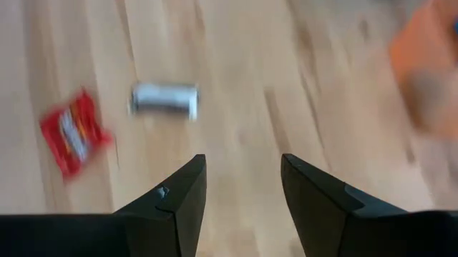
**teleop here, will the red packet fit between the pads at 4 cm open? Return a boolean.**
False

